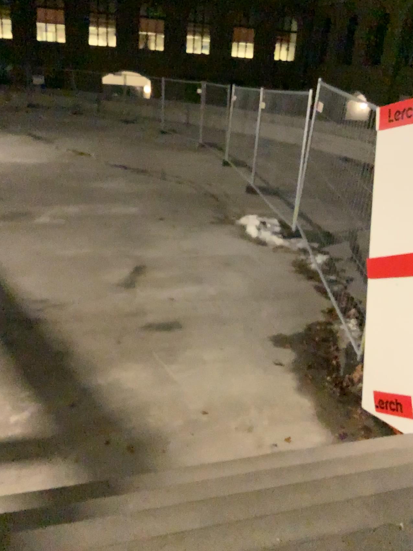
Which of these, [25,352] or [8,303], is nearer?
[25,352]

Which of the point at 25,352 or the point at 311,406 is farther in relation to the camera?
the point at 25,352

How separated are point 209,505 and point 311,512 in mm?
443

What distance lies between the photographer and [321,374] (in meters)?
4.19

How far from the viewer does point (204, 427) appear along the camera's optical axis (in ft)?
11.4

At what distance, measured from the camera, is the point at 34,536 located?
207 centimetres

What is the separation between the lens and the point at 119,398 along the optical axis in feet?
12.2

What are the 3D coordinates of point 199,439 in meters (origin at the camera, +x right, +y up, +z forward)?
(-0.04, -1.06, 3.36)

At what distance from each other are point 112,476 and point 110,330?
1871mm

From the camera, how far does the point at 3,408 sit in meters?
3.51

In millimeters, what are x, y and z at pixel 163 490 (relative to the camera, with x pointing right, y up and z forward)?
(-206, -1030, 2478)

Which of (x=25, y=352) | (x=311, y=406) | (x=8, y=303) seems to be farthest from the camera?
(x=8, y=303)

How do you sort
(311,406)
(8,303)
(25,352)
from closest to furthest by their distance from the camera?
(311,406) → (25,352) → (8,303)

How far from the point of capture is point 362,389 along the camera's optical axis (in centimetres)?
368

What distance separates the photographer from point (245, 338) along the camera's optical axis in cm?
473

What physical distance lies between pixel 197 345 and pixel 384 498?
101 inches

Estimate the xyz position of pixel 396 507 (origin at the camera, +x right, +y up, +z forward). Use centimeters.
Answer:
(73, -89, 200)

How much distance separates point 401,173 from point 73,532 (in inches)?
108

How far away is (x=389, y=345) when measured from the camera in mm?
3492

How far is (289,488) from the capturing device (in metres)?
2.39

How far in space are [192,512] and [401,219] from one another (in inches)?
88.4

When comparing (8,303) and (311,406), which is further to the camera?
(8,303)

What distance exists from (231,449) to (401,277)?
1.56 m
